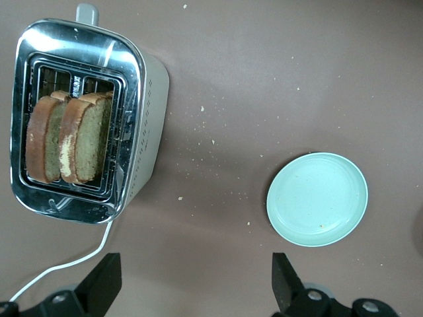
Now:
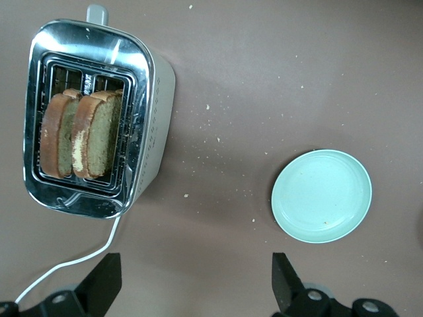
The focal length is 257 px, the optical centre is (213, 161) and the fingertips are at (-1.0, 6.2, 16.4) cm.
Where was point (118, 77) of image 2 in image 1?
[108, 79]
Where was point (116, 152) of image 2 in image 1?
[106, 156]
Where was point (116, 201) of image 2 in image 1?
[107, 206]
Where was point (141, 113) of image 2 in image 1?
[131, 116]
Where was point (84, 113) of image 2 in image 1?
[72, 117]
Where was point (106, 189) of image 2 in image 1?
[96, 194]
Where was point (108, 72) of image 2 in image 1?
[98, 74]
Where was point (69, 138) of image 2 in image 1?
[57, 142]
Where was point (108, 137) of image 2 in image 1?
[98, 141]
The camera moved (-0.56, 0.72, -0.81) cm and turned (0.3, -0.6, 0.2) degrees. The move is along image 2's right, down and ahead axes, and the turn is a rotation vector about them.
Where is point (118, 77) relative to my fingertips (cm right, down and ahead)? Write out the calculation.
Same point in image 1: (108, 79)
Lens distortion: small
With the camera's turn undone = (108, 79) rotated by (-0.3, 0.6, -0.2) degrees = (111, 81)
Parallax in x = 111 - 118 = -7 px, too small to triangulate
Estimated depth ~ 30.6 cm
Right of the camera = (x - centre x) * depth / focal length = (118 - 213) * 30.6 / 257 = -11.3 cm
Down from the camera = (y - centre y) * depth / focal length = (77 - 161) * 30.6 / 257 = -10.0 cm
From the fingertips = (right, down, depth) - fingertips = (-11.3, -10.0, 30.6) - (-1.0, 6.2, 16.4) = (-10.3, -16.2, 14.2) cm
Between the fingers? no
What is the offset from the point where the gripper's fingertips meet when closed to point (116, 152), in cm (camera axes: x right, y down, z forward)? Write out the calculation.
Same point in image 1: (106, 156)
Lens distortion: small
With the camera's turn undone = (106, 156) rotated by (-0.3, 0.6, -0.2) degrees = (109, 158)
Parallax in x = 109 - 116 = -7 px, too small to triangulate
Estimated depth ~ 32.9 cm
Right of the camera = (x - centre x) * depth / focal length = (116 - 213) * 32.9 / 257 = -12.4 cm
Down from the camera = (y - centre y) * depth / focal length = (152 - 161) * 32.9 / 257 = -1.2 cm
From the fingertips = (right, down, depth) - fingertips = (-12.4, -1.2, 32.9) - (-1.0, 6.2, 16.4) = (-11.4, -7.4, 16.5) cm
Between the fingers? no
